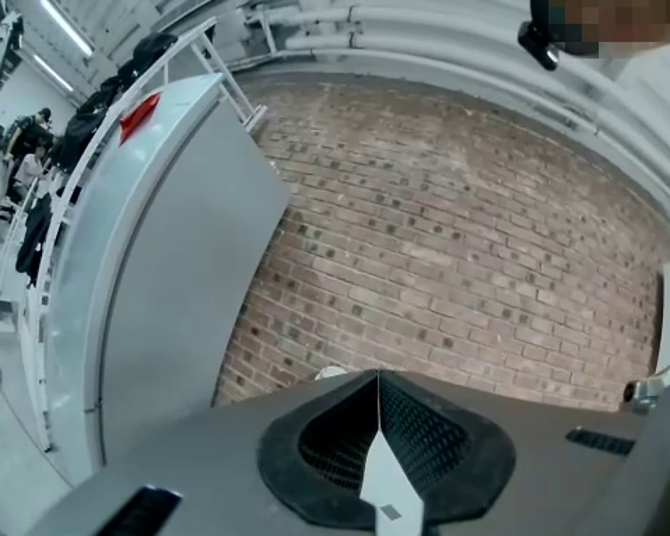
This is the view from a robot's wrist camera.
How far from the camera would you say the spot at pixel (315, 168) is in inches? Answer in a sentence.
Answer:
The camera is 37.8 in from the spot at pixel (315, 168).
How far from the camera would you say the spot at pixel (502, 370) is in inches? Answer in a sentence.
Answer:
The camera is 22.8 in from the spot at pixel (502, 370).
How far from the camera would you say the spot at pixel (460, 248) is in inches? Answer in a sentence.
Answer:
The camera is 28.3 in from the spot at pixel (460, 248).
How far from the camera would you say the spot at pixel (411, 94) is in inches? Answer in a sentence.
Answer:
The camera is 37.7 in from the spot at pixel (411, 94).
